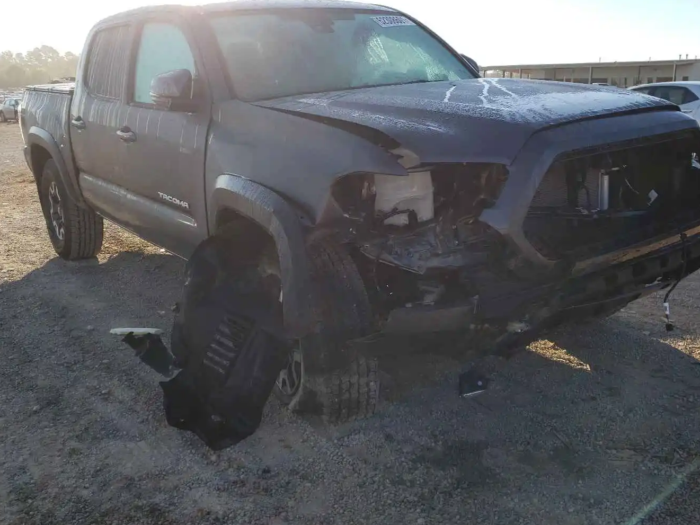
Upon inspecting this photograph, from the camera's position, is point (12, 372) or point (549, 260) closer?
point (549, 260)

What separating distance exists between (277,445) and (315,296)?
896 mm

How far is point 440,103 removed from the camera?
2.84 m

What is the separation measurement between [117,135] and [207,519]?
107 inches

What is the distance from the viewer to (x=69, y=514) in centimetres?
253

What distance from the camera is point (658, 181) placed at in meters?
3.04

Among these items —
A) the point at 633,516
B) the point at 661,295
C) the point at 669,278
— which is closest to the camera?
the point at 633,516

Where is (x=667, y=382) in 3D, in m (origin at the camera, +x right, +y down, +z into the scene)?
(1.71, 0.65, 3.41)

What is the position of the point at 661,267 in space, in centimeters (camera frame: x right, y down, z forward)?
(144, 2, 293)

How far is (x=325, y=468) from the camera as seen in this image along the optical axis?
280cm

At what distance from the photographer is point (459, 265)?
2.50 metres

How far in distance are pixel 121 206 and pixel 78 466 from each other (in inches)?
82.1

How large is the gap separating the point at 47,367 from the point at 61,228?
2531mm

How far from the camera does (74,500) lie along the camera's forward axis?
2607mm

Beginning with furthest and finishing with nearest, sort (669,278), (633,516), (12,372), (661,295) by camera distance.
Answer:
(661,295) → (12,372) → (669,278) → (633,516)

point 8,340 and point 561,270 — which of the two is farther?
point 8,340

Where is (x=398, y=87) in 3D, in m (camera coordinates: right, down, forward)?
(0.26, -0.95, 3.46)

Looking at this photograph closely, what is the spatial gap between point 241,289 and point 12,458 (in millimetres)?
1250

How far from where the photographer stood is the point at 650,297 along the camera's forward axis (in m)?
4.69

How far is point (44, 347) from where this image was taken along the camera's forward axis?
412 centimetres

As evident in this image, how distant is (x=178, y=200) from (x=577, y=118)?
7.16ft

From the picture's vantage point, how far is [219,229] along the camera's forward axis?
327 cm
